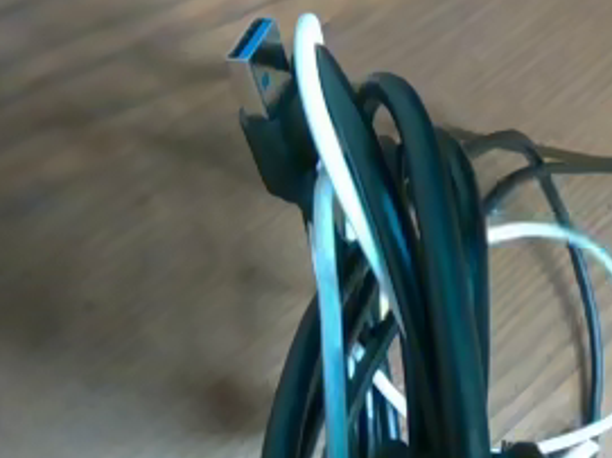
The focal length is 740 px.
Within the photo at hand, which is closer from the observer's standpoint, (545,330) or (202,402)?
(202,402)

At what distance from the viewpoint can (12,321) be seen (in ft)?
0.81

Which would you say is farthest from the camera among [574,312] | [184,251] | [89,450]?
[574,312]

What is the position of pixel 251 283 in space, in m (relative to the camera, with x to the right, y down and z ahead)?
(-0.017, 0.019, 0.264)

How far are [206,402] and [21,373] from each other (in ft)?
0.18

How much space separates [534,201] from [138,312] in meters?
0.16

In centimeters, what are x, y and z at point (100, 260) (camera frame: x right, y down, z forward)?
(-6.4, 1.0, 25.7)

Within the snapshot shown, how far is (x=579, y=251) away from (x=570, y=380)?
5.4 centimetres

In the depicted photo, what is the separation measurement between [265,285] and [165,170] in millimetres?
52

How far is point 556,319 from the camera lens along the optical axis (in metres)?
0.28

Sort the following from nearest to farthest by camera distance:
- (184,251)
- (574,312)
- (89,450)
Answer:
(89,450), (184,251), (574,312)

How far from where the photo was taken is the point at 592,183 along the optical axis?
30.3 centimetres

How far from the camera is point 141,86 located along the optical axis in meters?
0.28

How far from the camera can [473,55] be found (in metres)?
0.31

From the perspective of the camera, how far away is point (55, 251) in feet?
0.84

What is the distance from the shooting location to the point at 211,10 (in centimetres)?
28.8

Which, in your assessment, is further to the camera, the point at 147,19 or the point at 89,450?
the point at 147,19

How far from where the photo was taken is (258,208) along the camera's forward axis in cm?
27.1

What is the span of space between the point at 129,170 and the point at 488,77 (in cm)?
14.8

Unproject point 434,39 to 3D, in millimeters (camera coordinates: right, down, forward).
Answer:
(54, -80, 304)

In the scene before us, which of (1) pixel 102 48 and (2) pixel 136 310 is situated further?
(1) pixel 102 48

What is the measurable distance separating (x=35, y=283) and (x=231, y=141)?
79 millimetres

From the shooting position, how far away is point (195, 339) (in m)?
0.26
